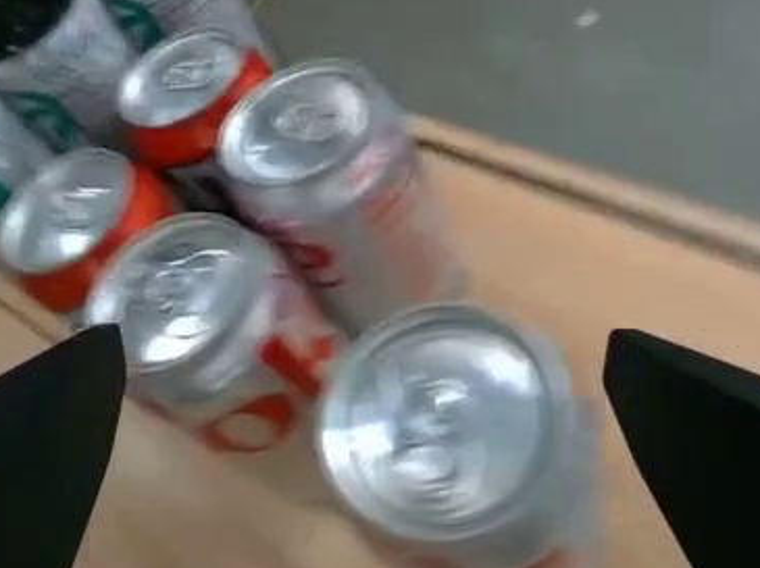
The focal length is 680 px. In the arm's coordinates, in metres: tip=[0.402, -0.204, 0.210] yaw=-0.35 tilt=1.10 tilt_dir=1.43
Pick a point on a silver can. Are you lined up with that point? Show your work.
Silver can: at (442, 425)
Where the gripper would land, going straight down: (454, 462)
Gap right in the image ≈ -0.002 m
Gap up in the image ≈ 0.008 m
Image right, in the arm's axes = (cos(yaw), sin(yaw)) = (cos(-0.35), sin(-0.35)) = (0.939, -0.343)
Image up, in the arm's axes = (-sin(yaw), cos(yaw)) = (0.343, 0.939)
Move = gap right · image right + gap up · image up = -0.002 · (0.939, -0.343) + 0.008 · (0.343, 0.939) = (0.001, 0.008) m
Target = tip + move = (0.402, -0.204) + (0.001, 0.008) = (0.403, -0.196) m
Distance to move = √(0.001² + 0.008²) = 0.008 m
Lined up (within 0.02 m)? 0.008 < 0.02, so yes
